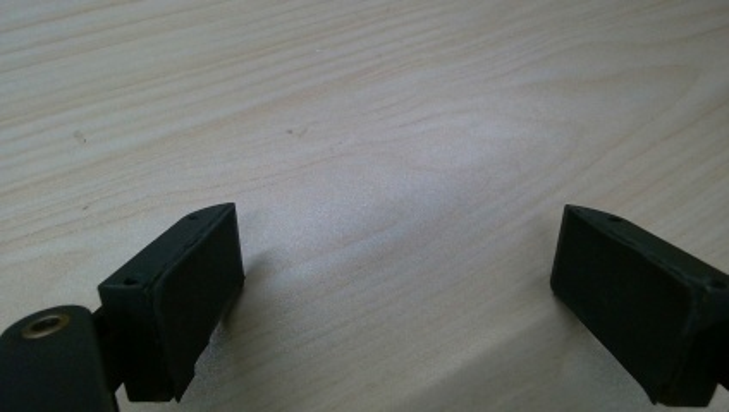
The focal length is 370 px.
nearer the camera? pixel <348, 309> or pixel <202, 151>
Tell me briefly.
Pixel <348, 309> is closest.

Pixel <336, 321> or pixel <607, 278>, farther from camera? Tell me briefly.
Looks like pixel <336, 321>.

how much further is pixel <504, 52> than pixel <554, 258> from the cam
No need to be exact. Tell me briefly.
Roughly 0.04 m.

